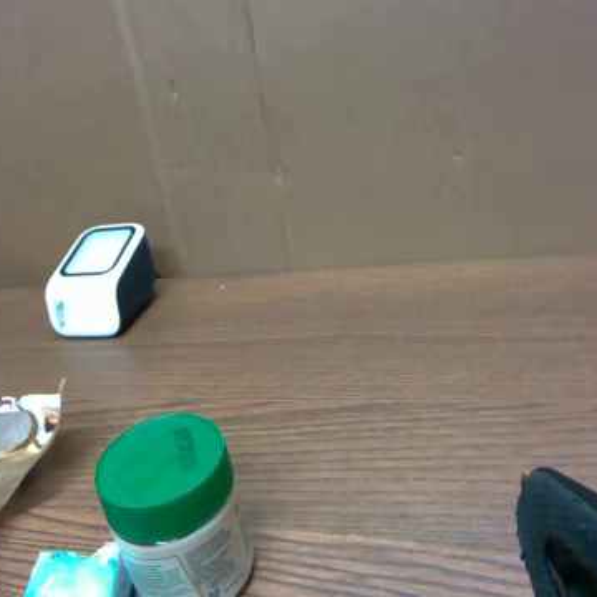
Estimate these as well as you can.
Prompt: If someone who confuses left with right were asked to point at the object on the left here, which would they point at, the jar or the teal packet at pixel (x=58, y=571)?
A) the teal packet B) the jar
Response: B

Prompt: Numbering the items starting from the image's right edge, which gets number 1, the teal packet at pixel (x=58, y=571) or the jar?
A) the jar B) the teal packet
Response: A

